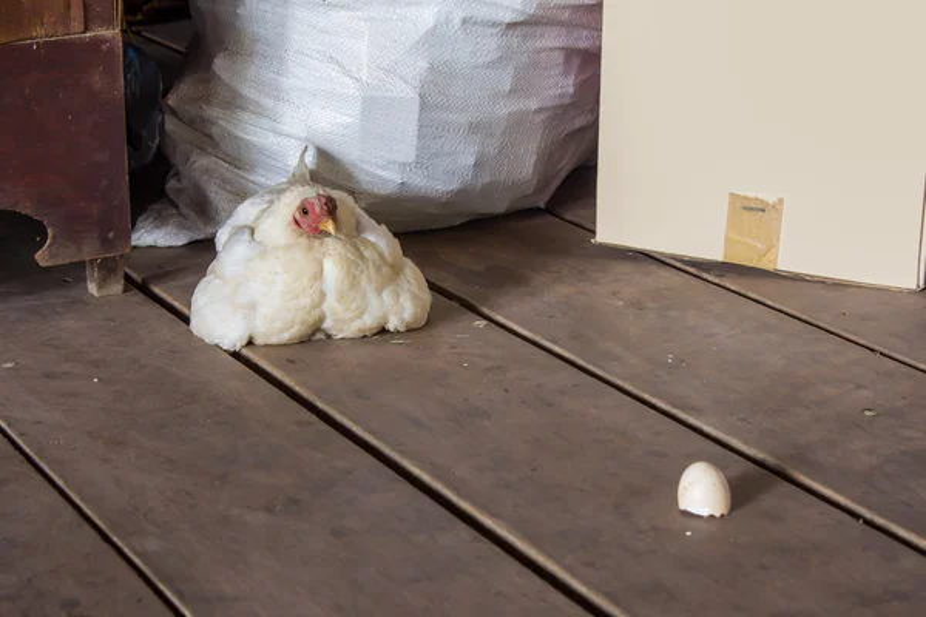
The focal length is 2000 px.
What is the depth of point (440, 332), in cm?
200.1
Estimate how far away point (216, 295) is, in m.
1.948
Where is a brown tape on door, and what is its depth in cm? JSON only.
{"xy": [753, 232], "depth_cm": 209.9}
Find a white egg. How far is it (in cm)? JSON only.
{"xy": [704, 491], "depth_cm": 167.1}
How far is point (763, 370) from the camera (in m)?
1.928
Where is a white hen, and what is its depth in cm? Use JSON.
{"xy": [304, 270], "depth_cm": 190.8}
